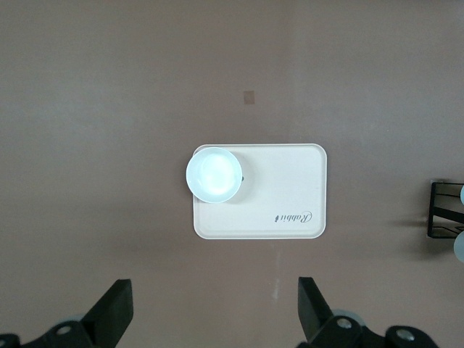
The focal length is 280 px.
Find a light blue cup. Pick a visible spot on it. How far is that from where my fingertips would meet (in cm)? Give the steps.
Where the fingertips would meet: pixel (216, 283), depth ≈ 16.4 cm
Light blue cup: pixel (213, 174), depth ≈ 63.1 cm
Ahead = object depth - fingertip depth = 63.1 - 16.4 = 46.7 cm
Right of the fingertips ≈ -3.6 cm
Down from the fingertips ≈ -6.9 cm
Total distance = sqrt(ahead^2 + right^2 + down^2) = sqrt(46.7^2 + (-3.6)^2 + (-6.9)^2) = 47.3 cm
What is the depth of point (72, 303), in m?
0.683
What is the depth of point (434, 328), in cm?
67.3
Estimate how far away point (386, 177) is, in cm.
64.6
